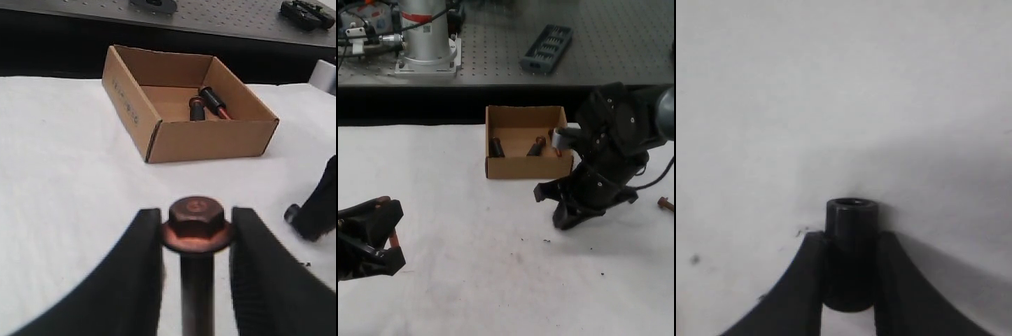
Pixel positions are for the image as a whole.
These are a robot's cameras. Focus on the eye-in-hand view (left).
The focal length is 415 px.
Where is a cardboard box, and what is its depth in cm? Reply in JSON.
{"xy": [127, 101], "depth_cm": 43.5}
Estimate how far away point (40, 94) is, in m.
0.446
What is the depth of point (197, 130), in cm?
40.3
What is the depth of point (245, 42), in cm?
65.3
